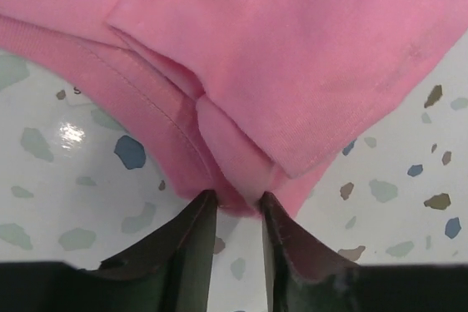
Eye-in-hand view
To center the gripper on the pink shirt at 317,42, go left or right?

Hmm, right.

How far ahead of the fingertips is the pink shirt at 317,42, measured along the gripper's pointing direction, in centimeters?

Around 2.8 cm forward.

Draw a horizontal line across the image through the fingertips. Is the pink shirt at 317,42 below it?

No.

